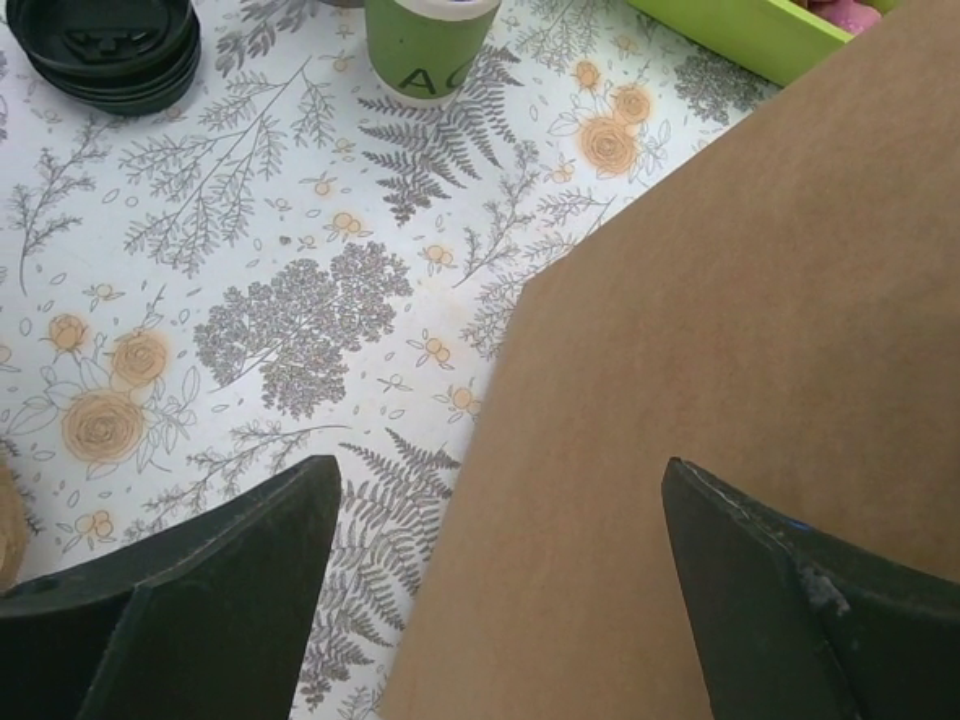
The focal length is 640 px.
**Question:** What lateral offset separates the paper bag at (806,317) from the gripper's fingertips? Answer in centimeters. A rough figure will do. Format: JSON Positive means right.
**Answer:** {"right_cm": 7}

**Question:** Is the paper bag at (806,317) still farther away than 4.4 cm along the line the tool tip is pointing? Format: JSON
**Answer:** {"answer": false}

